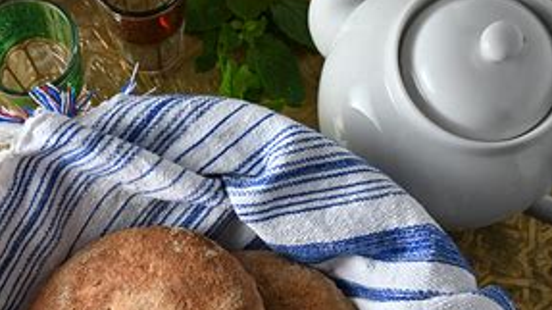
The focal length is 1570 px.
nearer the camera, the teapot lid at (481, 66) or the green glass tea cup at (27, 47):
teapot lid
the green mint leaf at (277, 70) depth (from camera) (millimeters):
888
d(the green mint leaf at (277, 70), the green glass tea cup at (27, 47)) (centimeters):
15.6
